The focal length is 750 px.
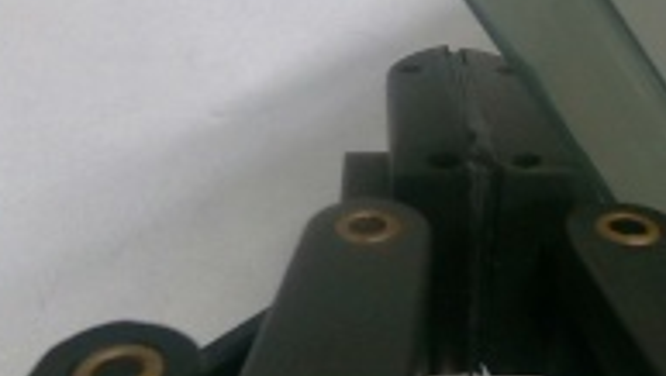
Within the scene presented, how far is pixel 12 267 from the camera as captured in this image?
0.344ft

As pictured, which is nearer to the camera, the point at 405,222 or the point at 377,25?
the point at 405,222

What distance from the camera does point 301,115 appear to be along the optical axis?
0.124 meters

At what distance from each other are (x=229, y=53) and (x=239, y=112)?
11 millimetres

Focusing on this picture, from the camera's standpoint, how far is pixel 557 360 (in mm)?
79

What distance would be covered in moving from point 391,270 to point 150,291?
1.88 inches

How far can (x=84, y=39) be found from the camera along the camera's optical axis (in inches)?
4.77

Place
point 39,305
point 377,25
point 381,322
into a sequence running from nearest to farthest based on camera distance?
point 381,322 < point 39,305 < point 377,25

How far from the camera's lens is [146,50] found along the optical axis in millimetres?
123

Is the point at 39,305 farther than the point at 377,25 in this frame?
No

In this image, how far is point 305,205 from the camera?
0.117 metres

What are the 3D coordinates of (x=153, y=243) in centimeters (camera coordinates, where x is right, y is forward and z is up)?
(-2.5, 11.0, -0.8)

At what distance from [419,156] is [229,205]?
39 millimetres

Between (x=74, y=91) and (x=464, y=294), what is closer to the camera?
(x=464, y=294)

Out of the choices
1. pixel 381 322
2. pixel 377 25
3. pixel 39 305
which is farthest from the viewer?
pixel 377 25

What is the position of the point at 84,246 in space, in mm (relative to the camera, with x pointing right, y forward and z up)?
(-34, 108, -8)

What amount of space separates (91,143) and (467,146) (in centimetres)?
5.8

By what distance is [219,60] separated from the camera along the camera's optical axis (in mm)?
125

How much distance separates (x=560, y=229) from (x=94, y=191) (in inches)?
2.65

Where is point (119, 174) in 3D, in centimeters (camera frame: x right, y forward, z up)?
(-3.1, 11.3, 0.2)

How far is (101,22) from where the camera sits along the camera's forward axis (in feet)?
0.404

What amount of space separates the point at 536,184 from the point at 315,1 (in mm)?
68

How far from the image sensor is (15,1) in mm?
122
